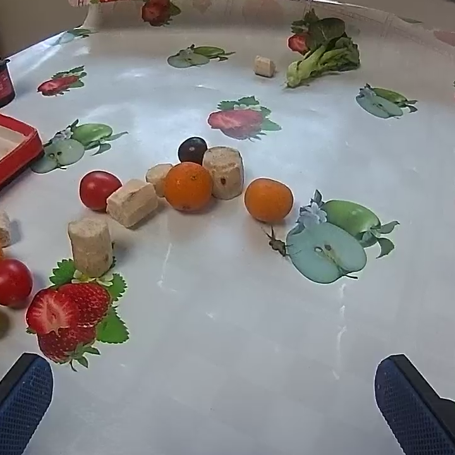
Question: If I flick the red tomato at 10,282 sideways toward whichever left-or-right border of the image is closest, does it go right or left?
Answer: left

Question: In standard pixel coordinates, does the orange at 266,199 have a smaller x-coordinate than the red tomato at 10,282?
Answer: no

